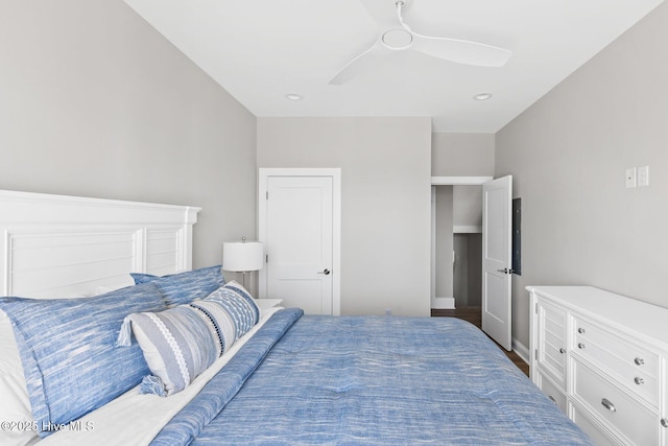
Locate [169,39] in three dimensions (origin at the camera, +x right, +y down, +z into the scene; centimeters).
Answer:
(-107, -120, 229)

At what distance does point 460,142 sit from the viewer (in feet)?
14.5

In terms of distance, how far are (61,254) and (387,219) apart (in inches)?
117

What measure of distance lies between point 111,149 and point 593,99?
311cm

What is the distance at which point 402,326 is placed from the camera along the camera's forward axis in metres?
2.16

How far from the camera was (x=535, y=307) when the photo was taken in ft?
7.94

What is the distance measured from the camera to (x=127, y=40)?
192 centimetres

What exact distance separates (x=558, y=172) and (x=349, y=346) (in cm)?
238

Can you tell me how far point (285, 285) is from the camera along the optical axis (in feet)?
13.0

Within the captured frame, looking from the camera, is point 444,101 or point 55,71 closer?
point 55,71

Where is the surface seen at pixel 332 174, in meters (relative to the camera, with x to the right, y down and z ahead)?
(-0.02, -0.54, 3.92)

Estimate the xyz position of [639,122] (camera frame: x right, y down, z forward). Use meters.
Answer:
(1.78, -0.59, 2.05)

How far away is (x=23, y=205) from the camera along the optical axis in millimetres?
1271

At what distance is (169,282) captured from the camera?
1.67 m

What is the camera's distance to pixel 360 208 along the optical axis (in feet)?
12.8

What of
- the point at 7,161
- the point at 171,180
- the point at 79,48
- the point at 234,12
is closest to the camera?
the point at 7,161

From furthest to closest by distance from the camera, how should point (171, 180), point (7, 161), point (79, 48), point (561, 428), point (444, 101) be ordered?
point (444, 101) > point (171, 180) > point (79, 48) > point (7, 161) > point (561, 428)

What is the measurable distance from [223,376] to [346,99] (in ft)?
9.05

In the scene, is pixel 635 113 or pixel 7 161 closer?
pixel 7 161

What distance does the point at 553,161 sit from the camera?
3031 millimetres

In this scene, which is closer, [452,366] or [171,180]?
[452,366]

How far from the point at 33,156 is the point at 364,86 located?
238 cm

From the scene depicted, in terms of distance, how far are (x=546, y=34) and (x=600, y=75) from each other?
577 millimetres
